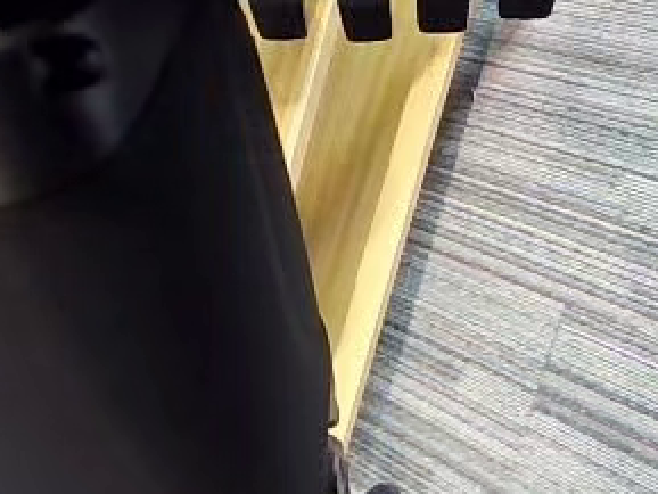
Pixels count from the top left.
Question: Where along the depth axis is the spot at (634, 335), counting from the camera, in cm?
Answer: The camera is 56.7 cm from the spot at (634, 335).

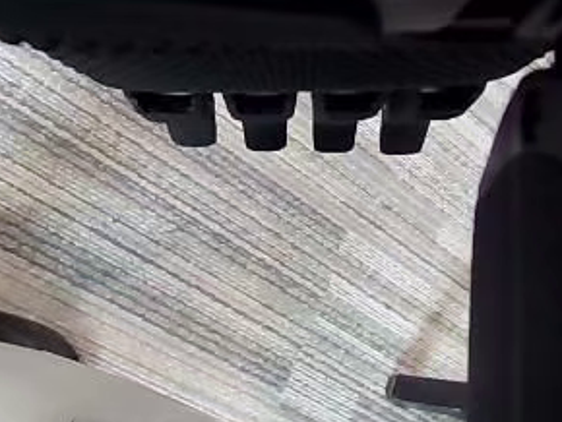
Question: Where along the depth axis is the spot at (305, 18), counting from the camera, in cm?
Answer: The camera is 5.2 cm from the spot at (305, 18).

